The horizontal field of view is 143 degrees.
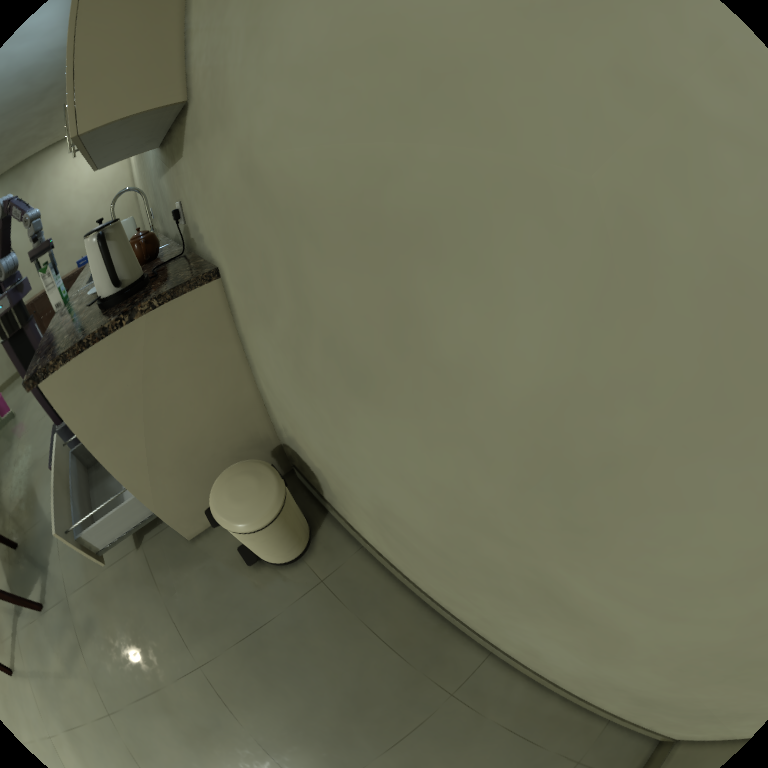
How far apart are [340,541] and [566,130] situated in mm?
1209

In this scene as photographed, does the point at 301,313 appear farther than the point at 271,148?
Yes

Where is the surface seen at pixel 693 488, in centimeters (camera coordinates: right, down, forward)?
(22.0, 7.4, 13.0)

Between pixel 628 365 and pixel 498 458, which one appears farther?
pixel 498 458

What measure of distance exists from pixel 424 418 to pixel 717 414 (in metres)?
0.282

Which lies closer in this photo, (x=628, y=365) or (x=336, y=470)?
(x=628, y=365)

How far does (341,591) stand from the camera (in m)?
0.892

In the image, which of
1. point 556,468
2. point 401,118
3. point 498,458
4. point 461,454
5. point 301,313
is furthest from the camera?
point 301,313

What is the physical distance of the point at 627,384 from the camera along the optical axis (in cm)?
15.2

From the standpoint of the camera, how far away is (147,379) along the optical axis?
654 millimetres

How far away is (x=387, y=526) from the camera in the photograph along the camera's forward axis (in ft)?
2.229

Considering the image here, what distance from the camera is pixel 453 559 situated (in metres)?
0.498

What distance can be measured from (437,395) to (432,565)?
50.2cm

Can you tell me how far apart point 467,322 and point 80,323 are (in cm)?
96.6

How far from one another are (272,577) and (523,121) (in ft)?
4.158

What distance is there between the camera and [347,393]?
0.457m

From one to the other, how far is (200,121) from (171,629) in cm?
154.9

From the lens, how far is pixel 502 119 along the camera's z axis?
12.3 centimetres

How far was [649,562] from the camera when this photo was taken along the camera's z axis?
0.581 ft

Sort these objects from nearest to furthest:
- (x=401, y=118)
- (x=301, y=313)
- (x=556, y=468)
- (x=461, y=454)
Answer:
(x=401, y=118), (x=556, y=468), (x=461, y=454), (x=301, y=313)

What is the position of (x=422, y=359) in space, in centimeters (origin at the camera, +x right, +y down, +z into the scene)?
(3.7, -2.3, 29.3)

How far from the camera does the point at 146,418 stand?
2.267ft

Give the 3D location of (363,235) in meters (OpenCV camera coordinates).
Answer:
(-0.019, -0.138, 0.262)
